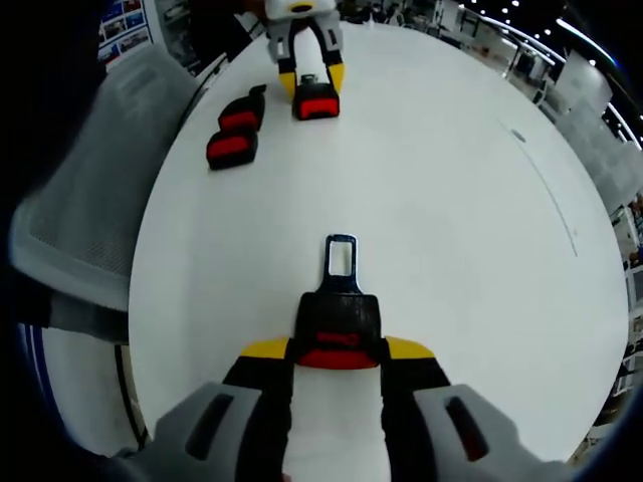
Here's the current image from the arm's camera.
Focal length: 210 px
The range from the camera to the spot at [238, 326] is 0.135 meters.
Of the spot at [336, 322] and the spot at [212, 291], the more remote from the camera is the spot at [212, 291].
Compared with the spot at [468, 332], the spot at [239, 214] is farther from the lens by 0.041 meters.
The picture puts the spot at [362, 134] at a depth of 0.213 meters.
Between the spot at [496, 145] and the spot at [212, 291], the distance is 0.411 meters.
